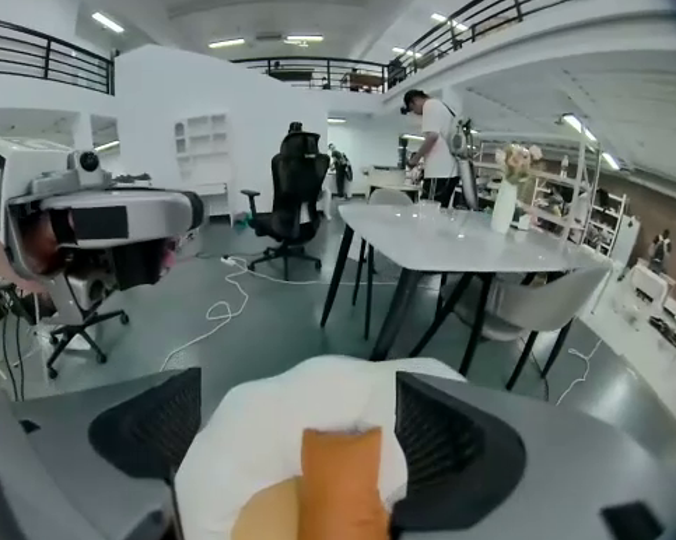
Operator: Tell me by how much the spot at (161, 286) is farther from the camera than the white table at pixel (483, 244). Report lengths in cm. Answer 'absent' if you can't see it.
Robot: 88 cm
Operator: Can you tell me whether the spot at (241, 245) or the spot at (240, 453) is closer to the camera?
Robot: the spot at (240, 453)
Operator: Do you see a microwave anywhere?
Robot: no
